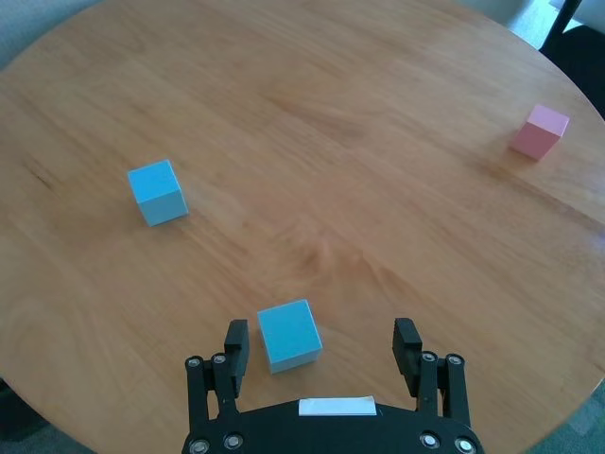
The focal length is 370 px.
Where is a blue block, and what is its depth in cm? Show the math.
Pixel: (290, 336)
Edge pixels: (265, 342), (316, 328)
Size in the image = √((316 − 265)² + (342 − 328)²) = 53 px
True size ≈ 3.0 cm
Distance = focal length × true size ÷ size in the image = 370 × 3.0 ÷ 53 = 20.9 cm
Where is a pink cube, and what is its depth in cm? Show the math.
Pixel: (543, 130)
Edge pixels: (526, 123), (555, 142)
Size in the image = √((555 − 526)² + (142 − 123)²) = 35 px
True size ≈ 2.9 cm
Distance = focal length × true size ÷ size in the image = 370 × 2.9 ÷ 35 = 30.7 cm
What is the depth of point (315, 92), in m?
0.365
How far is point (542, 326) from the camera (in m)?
0.251
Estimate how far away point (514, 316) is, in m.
0.253
